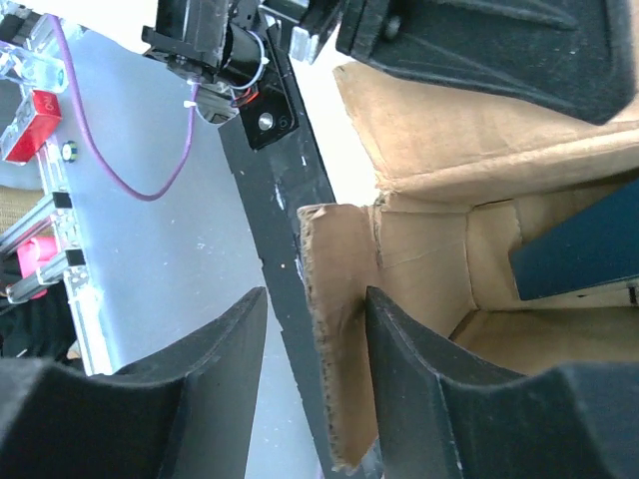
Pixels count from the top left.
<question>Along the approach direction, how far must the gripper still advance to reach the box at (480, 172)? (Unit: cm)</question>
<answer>~3.2 centimetres.</answer>
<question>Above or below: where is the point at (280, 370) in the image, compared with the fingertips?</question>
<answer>Below.</answer>
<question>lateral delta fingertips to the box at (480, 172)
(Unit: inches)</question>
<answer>Right 2.4 inches.</answer>
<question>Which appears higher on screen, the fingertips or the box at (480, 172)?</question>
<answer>The box at (480, 172).</answer>
